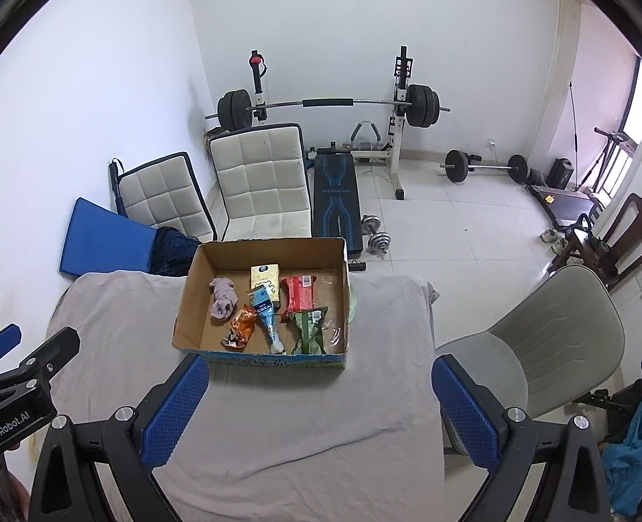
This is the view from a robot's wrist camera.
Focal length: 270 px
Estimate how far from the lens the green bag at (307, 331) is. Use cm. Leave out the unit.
49.2
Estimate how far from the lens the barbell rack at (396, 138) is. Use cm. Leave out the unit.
180.0
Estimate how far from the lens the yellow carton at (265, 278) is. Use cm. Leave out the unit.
57.9
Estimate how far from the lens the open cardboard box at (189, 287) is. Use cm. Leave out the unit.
52.1
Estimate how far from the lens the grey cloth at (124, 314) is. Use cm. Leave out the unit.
58.3
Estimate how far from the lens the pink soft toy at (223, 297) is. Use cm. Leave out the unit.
55.3
